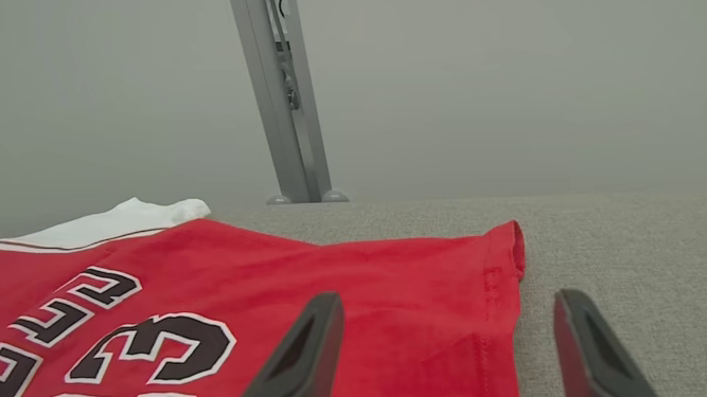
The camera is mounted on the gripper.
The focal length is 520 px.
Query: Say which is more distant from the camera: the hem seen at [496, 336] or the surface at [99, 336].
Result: In this photo, of the hem seen at [496, 336] and the surface at [99, 336], the more distant one is the surface at [99, 336].
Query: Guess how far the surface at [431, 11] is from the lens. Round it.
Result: The scene depth at the surface at [431, 11] is 62 centimeters.
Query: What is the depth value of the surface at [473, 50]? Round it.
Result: From the lens, the surface at [473, 50] is about 63 centimeters away.
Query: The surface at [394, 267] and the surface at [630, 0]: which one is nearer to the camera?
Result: From the camera's viewpoint, the closer of the surface at [394, 267] and the surface at [630, 0] is the surface at [394, 267].
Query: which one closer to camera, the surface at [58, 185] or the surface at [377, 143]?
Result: From the camera's viewpoint, the closer of the surface at [58, 185] and the surface at [377, 143] is the surface at [377, 143].
